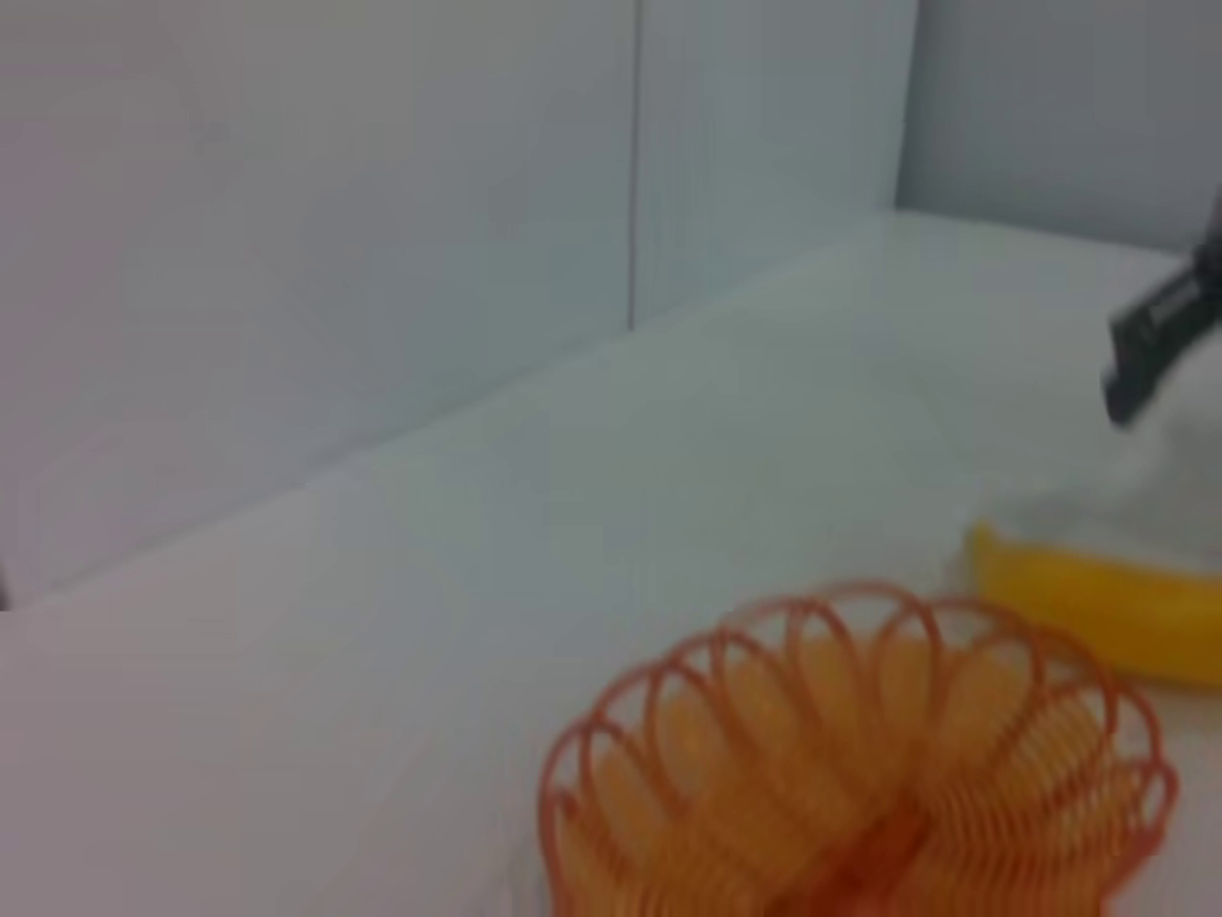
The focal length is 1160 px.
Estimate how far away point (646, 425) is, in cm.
55.9
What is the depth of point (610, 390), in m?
0.596
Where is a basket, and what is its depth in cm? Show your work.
Position in the image: (884, 749)
Edge pixels: (552, 749), (1161, 749)
Apparent span = 1161 - 552 = 609 px
Physical span: about 18.3 cm
Depth = focal length * physical span / apparent span = 1160 * 18.3 / 609 = 34.9 cm
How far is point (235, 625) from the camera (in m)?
0.420
